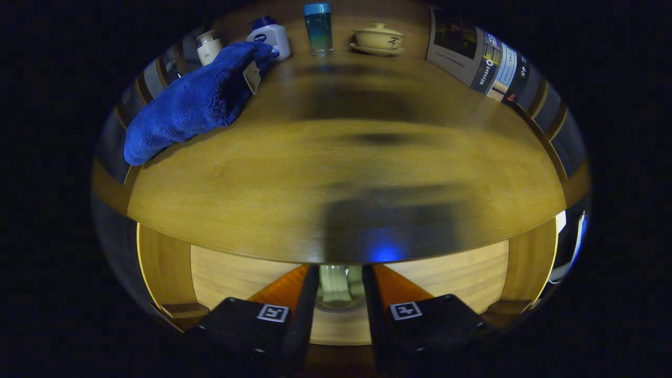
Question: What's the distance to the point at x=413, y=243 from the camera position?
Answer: 2.8 inches

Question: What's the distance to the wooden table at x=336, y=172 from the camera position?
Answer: 3.4 inches

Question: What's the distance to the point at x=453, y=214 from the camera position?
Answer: 3.0 inches

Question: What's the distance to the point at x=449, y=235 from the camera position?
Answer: 2.8 inches

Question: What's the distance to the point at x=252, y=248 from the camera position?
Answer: 2.9 inches

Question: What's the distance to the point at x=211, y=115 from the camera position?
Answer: 2.9 inches

